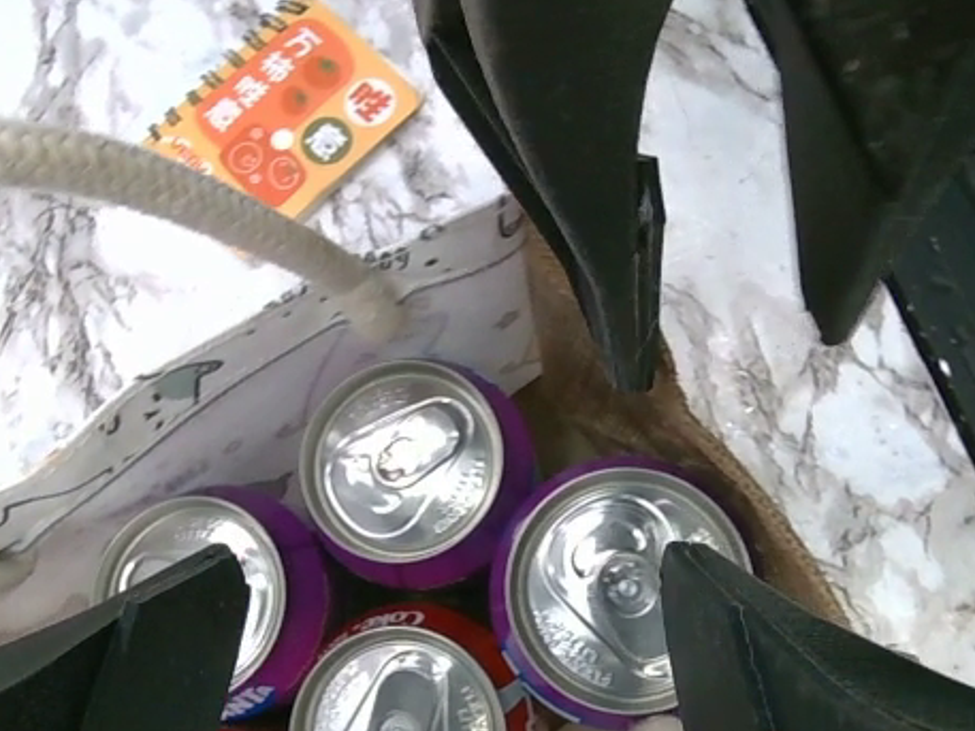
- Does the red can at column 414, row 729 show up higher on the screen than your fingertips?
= no
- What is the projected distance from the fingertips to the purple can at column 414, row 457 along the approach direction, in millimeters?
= 59
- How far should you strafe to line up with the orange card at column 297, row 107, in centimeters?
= 8 left
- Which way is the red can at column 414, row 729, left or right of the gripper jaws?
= left
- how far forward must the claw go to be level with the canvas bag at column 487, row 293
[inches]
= 4
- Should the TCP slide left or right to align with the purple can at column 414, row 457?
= left
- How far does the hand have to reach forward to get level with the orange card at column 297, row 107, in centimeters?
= 27
